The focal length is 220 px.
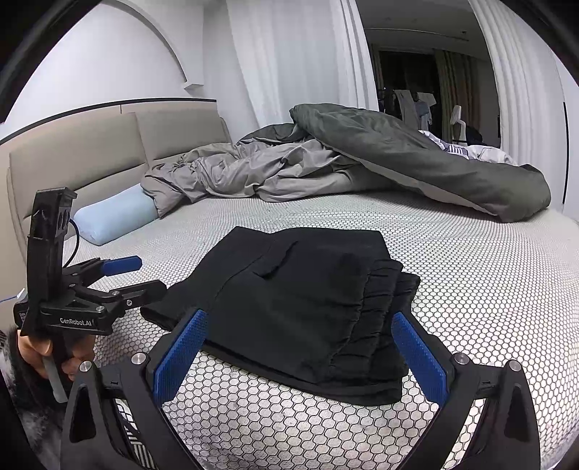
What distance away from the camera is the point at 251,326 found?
7.66 inches

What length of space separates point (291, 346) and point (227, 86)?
2375mm

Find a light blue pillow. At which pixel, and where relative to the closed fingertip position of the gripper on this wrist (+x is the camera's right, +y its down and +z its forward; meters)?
(112, 217), offset (-0.749, -0.153, 0.534)

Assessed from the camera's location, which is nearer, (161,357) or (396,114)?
(161,357)

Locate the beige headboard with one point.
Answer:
(91,152)

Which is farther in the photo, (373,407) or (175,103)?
(175,103)

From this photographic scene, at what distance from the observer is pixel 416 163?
47.7 centimetres

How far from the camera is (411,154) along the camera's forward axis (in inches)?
18.87

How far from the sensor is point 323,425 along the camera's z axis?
10.7 centimetres

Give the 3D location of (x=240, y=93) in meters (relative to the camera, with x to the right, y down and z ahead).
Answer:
(-0.537, -1.490, 1.716)

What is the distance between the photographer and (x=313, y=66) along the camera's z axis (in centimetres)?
144.8

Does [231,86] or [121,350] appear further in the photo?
[231,86]

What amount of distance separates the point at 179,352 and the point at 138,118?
170.0cm

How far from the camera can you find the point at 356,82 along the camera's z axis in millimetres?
1361

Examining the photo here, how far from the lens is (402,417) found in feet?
0.321

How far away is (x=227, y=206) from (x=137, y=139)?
103.7 cm

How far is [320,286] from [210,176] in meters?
0.835

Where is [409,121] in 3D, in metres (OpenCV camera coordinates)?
(2.016, -2.211, 3.057)

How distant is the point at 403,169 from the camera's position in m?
0.511
